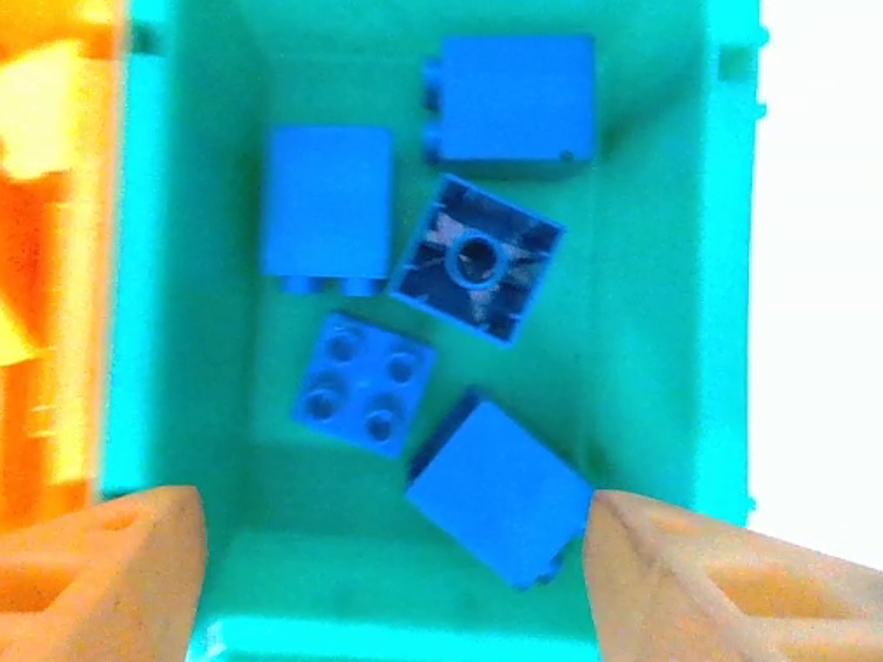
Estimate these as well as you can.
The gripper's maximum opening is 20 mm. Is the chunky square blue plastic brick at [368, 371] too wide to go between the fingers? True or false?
True
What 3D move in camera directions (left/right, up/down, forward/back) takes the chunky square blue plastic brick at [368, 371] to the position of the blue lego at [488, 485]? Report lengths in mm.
30 to the right / 26 down / 14 back
